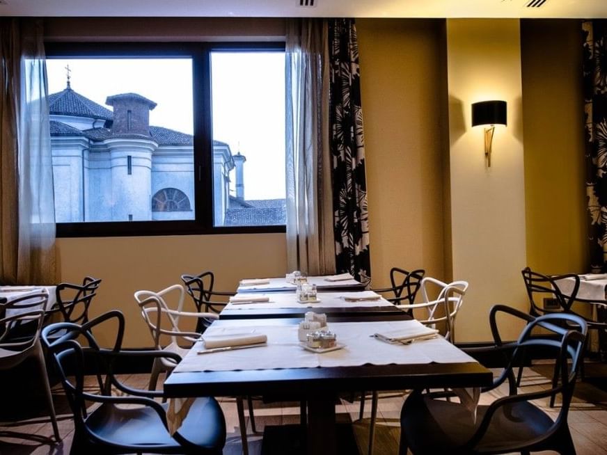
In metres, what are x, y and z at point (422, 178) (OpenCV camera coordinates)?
(1.05, -0.43, 4.13)

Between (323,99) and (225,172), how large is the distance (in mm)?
1060

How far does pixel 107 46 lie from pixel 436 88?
9.39ft

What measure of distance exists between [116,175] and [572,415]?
379 cm

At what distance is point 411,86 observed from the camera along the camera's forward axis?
4.12 m

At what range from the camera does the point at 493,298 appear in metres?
3.88

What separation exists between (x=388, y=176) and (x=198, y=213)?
1682 millimetres

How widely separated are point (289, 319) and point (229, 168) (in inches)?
97.9

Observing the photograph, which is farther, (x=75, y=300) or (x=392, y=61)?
(x=392, y=61)

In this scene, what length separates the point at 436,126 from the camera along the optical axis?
4129mm

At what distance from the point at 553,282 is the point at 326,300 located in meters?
1.74

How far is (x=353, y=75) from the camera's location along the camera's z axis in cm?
393

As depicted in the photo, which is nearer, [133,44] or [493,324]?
[493,324]

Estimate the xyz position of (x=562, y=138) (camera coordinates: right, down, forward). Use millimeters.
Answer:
(2316, -799, 4203)

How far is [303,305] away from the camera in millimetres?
2359

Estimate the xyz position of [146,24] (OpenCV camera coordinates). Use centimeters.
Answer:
(-132, -171, 397)

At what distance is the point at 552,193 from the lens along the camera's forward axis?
4195 mm

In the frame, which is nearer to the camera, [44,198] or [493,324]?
[493,324]

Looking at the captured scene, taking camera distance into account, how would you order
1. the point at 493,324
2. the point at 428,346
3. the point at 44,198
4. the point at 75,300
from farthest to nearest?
the point at 44,198 > the point at 75,300 > the point at 493,324 > the point at 428,346

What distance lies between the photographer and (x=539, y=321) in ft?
5.63

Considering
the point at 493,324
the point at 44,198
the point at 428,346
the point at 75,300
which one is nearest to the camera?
the point at 428,346

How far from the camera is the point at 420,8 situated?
3.54 m

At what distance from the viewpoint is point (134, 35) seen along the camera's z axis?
3.98 m
